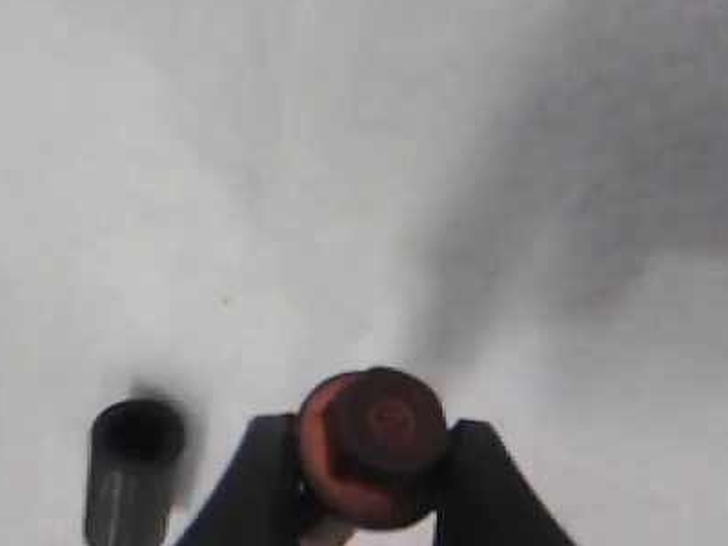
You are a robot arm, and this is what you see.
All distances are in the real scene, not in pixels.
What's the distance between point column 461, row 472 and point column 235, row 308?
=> 2.3 inches.
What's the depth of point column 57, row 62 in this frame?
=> 5.5 inches.
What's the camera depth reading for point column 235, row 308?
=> 6.0 inches.
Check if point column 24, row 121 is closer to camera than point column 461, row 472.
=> No.
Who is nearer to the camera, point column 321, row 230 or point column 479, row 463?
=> Point column 479, row 463.
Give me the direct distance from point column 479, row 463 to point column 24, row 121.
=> 3.8 inches.
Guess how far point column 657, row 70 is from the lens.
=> 4.0 inches.
